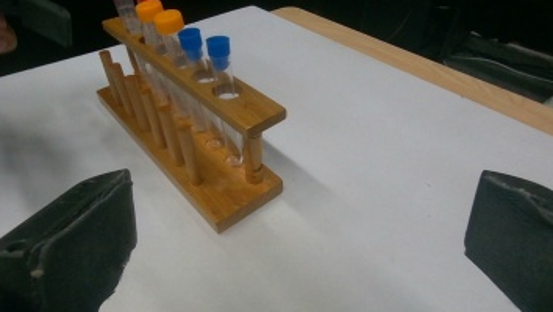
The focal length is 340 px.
- depth at the surface at [514, 81]: 1649 millimetres
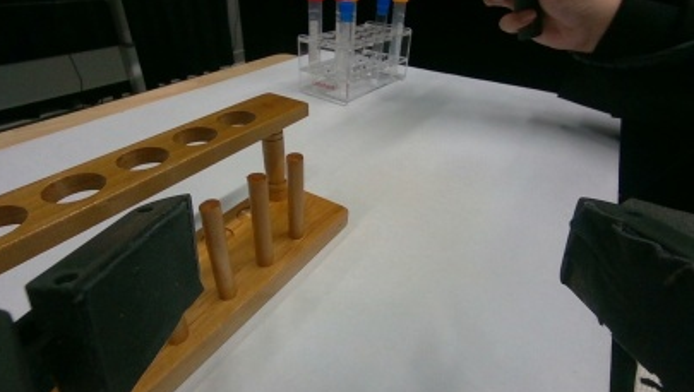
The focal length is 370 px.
- depth at the surface at [151, 67]: 2192 millimetres
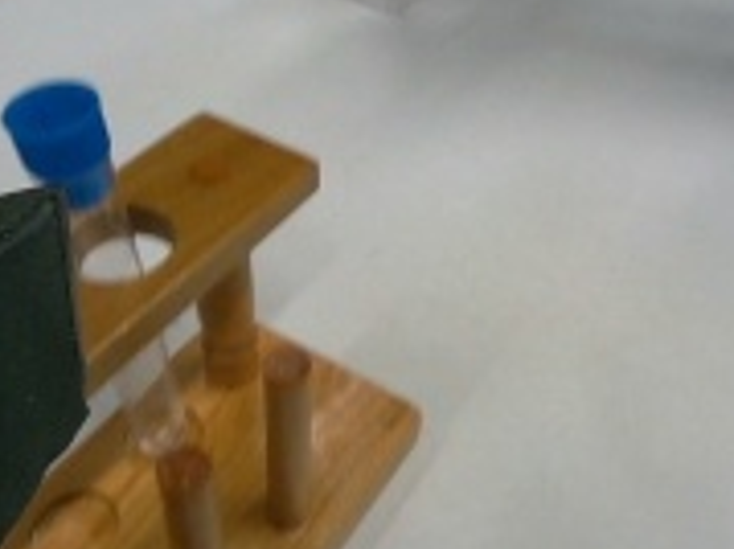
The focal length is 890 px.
- depth at the surface at [47, 165]: 154 millimetres
